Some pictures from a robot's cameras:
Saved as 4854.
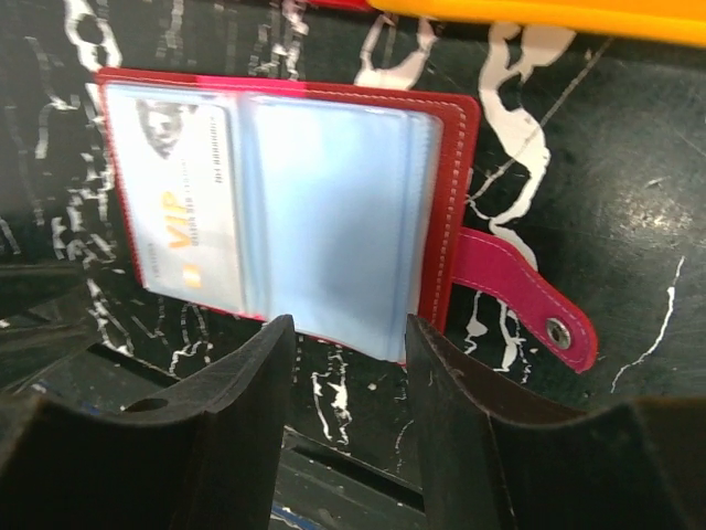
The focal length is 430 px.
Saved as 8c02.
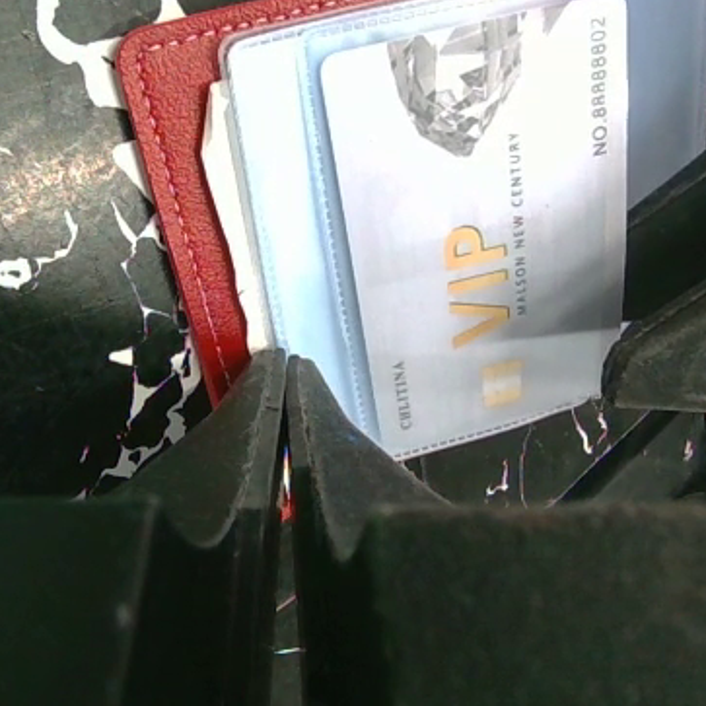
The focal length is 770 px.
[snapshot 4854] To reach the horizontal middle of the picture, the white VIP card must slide right.
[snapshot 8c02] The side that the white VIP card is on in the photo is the right.
